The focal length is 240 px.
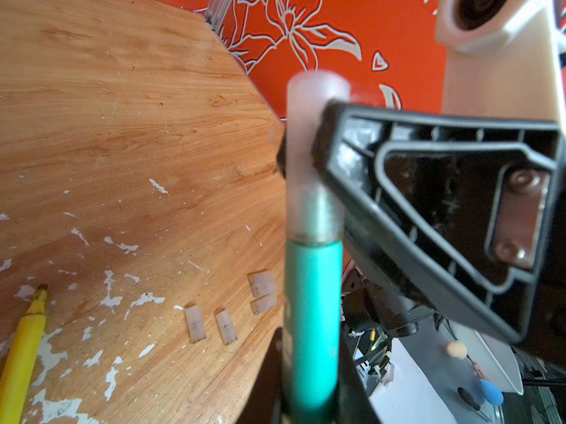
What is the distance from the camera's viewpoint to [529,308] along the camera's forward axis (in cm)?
6.5

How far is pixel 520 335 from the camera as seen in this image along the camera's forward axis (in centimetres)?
6.5

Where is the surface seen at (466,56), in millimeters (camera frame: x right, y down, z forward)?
(85, -67, 101)

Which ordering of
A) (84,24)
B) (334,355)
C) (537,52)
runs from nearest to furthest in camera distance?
(334,355) → (537,52) → (84,24)

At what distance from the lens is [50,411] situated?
204 mm

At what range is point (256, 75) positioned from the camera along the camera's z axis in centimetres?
70.9

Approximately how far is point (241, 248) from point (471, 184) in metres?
0.329

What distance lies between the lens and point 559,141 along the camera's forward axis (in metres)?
0.067

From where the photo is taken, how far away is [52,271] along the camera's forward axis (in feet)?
0.798

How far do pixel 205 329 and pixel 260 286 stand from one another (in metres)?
0.093

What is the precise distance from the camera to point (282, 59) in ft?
2.129

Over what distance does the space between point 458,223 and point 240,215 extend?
0.350 m

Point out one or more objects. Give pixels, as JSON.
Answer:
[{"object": "green pen", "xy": [312, 330]}, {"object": "yellow pen", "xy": [17, 363]}, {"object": "clear cap", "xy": [306, 121]}]

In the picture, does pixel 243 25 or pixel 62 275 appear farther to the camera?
pixel 243 25

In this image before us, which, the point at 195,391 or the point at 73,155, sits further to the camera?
the point at 73,155

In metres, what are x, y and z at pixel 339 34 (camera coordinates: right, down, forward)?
(0.137, -0.400, 0.551)

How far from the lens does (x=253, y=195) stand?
1.448 feet

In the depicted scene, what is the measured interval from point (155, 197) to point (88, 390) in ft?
0.641
